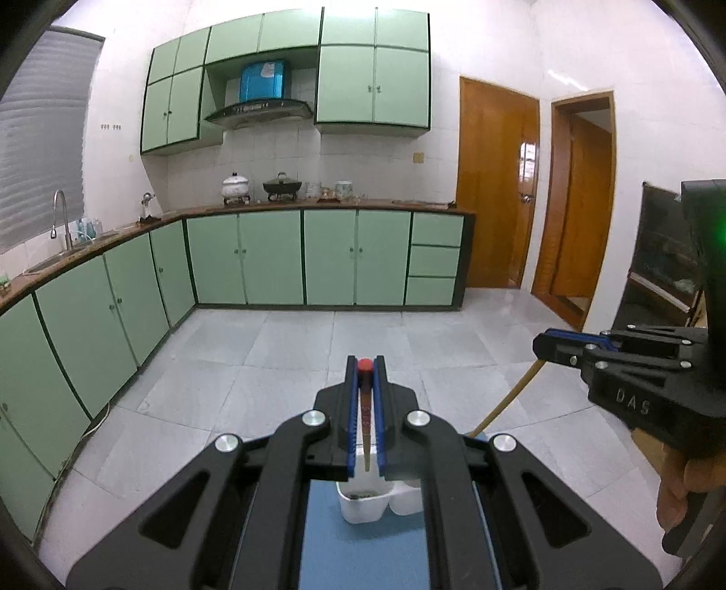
> Which one's further back, the point at (409, 189) or the point at (333, 255)? Return JSON.
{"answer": "point at (409, 189)"}
> How far does the point at (470, 213) sit from the point at (284, 288), in feet? Return JSON.
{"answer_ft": 4.8}
> The point at (284, 288): less than 16 ft from camera? Return JSON.
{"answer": true}
> Guess how far the point at (470, 213) is from the lens. Measure in feet. Return JSON.
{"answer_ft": 5.9}
> Say the depth of the point at (169, 153). Measure in feet. Return JSON.
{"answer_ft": 6.0}
